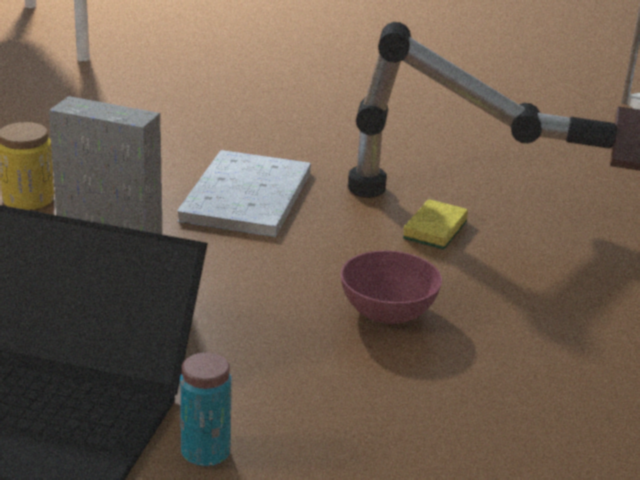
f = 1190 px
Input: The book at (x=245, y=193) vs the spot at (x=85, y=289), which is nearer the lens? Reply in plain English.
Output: Of the book at (x=245, y=193) and the spot at (x=85, y=289), nearest the camera position is the spot at (x=85, y=289).
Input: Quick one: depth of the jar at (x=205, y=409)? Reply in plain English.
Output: In camera coordinates, the jar at (x=205, y=409) has a depth of 1.39 meters.
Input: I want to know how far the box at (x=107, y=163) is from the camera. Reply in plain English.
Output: The z-distance from the camera to the box at (x=107, y=163) is 1.82 meters.
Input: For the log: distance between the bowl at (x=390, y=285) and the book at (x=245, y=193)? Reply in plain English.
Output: Going straight from the bowl at (x=390, y=285) to the book at (x=245, y=193) covers 0.36 meters.
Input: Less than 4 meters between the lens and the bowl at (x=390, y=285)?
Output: yes
